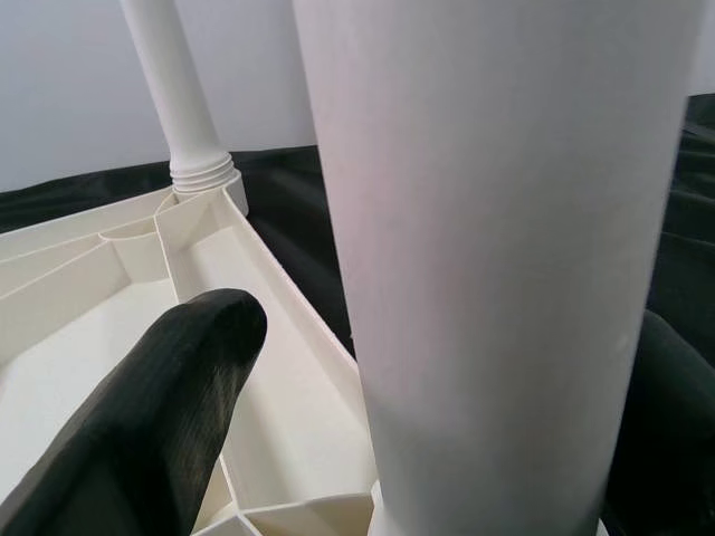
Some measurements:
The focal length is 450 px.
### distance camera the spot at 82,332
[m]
~0.29 metres

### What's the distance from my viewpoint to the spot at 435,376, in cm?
~6 centimetres

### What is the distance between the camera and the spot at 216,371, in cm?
~7 centimetres

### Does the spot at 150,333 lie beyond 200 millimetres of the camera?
No

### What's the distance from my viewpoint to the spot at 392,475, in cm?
~7 centimetres

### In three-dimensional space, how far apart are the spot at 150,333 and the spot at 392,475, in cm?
~5 centimetres

